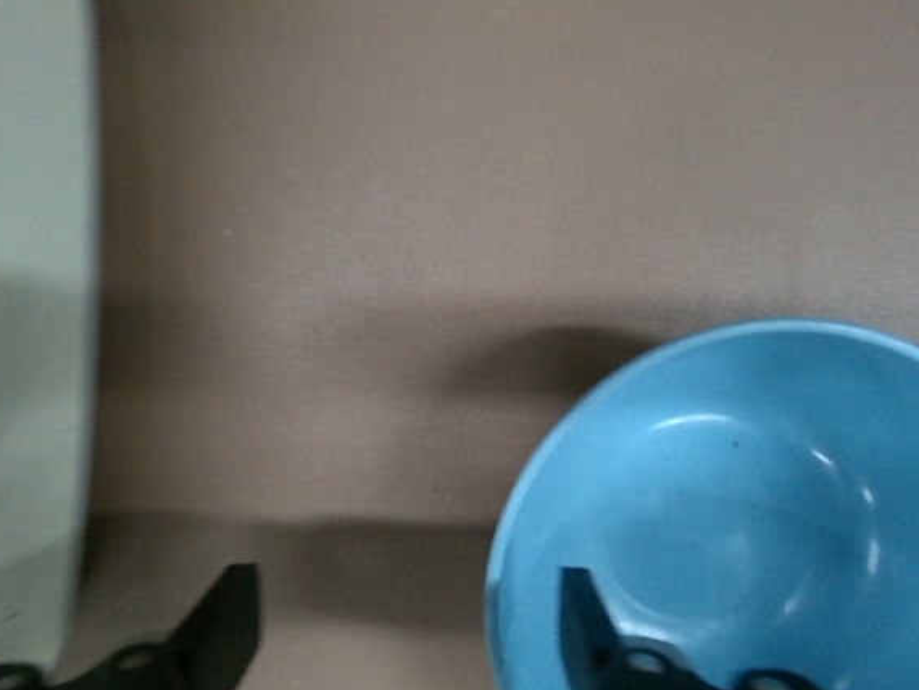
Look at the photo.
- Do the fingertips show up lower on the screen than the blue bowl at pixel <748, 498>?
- Yes.
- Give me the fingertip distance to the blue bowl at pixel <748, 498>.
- 4.1 in.
